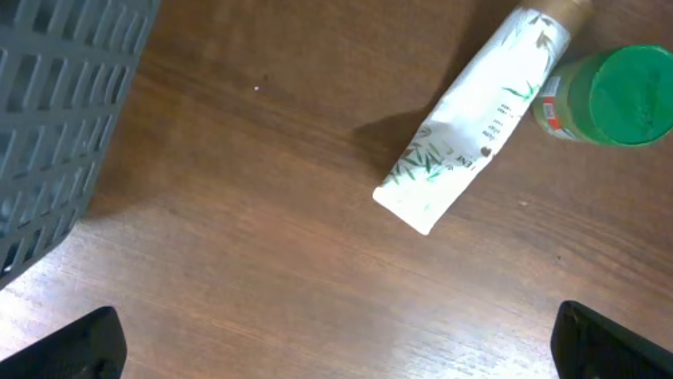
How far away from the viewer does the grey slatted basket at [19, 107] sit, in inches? 8 inches
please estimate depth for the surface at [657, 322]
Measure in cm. 40 centimeters
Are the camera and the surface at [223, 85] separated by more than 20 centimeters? yes
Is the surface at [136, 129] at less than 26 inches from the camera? yes
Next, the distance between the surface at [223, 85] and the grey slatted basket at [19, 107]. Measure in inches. 7 inches
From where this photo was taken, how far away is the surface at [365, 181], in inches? 14 inches
